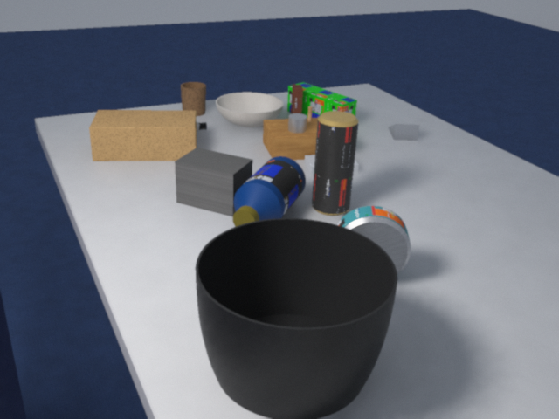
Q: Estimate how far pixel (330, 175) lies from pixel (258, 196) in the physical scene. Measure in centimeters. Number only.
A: 11
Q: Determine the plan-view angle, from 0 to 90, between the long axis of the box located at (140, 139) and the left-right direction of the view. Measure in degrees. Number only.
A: 6
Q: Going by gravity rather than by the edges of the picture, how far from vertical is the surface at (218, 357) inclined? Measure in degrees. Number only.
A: 8
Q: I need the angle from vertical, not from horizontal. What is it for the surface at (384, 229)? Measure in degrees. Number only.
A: 1
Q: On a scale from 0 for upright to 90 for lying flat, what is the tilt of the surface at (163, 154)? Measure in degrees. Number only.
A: 0
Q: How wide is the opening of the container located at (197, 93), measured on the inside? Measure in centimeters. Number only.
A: 4
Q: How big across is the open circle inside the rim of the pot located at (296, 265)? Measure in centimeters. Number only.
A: 17
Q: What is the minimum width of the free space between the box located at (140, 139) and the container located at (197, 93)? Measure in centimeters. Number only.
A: 13
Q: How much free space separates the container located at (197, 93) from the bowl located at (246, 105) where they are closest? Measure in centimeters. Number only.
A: 3
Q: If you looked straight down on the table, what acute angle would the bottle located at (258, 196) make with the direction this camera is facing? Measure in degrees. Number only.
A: 20
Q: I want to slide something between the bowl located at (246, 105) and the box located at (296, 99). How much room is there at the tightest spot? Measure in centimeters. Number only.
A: 2
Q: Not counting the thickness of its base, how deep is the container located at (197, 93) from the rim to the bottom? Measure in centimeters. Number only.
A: 5
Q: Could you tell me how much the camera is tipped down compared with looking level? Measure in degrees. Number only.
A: 28
